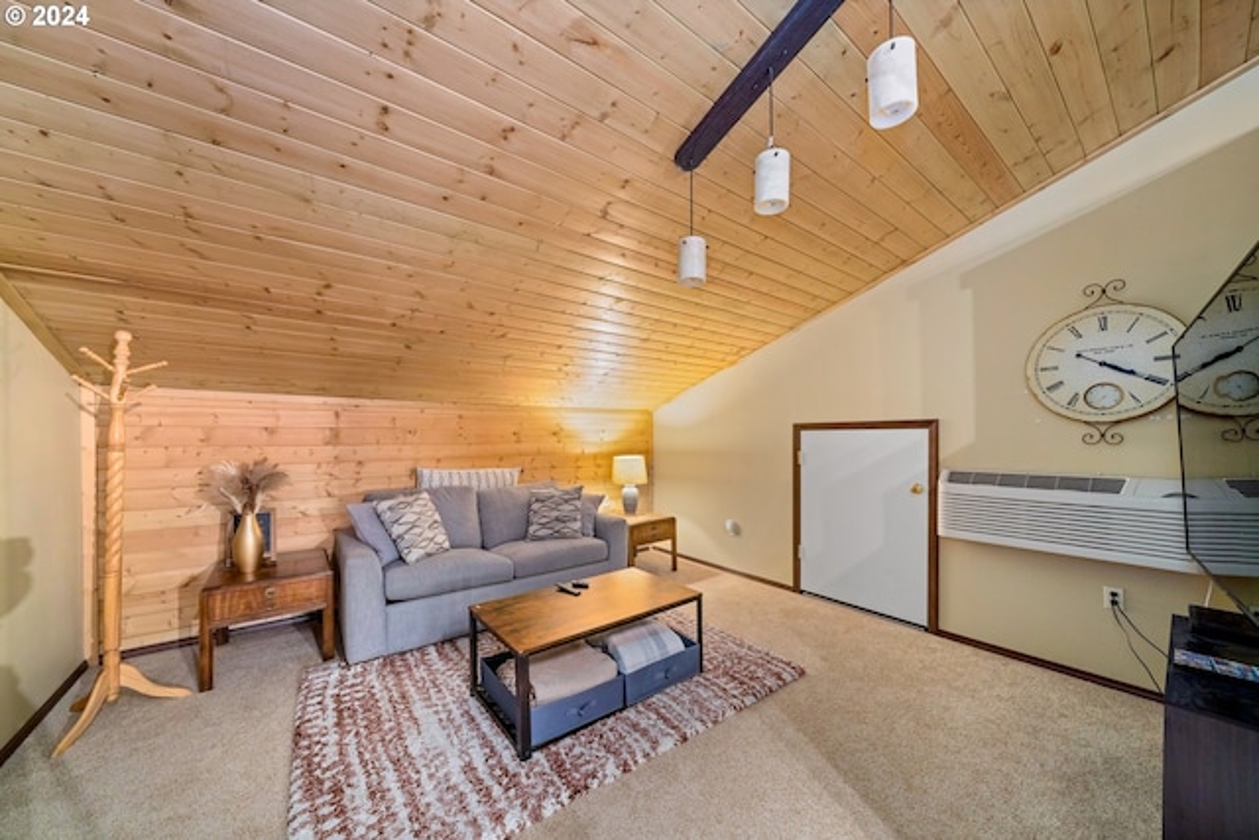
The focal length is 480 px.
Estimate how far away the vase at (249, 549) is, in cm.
258.0
